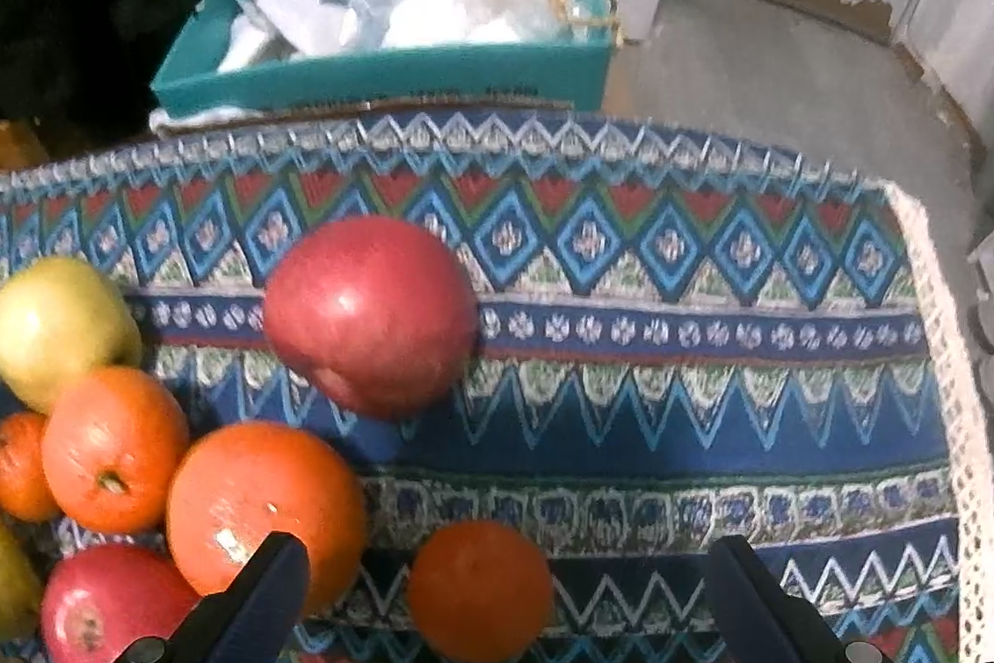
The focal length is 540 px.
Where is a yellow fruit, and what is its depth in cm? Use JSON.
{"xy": [59, 321], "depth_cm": 15.8}
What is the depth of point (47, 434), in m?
0.149
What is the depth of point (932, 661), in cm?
15.4
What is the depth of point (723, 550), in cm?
10.5
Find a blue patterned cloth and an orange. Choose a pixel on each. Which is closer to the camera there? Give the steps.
Blue patterned cloth: pixel (704, 357), depth ≈ 21.8 cm
Orange: pixel (479, 591), depth ≈ 15.1 cm
Compare the depths: 15.1 < 21.8
Answer: orange
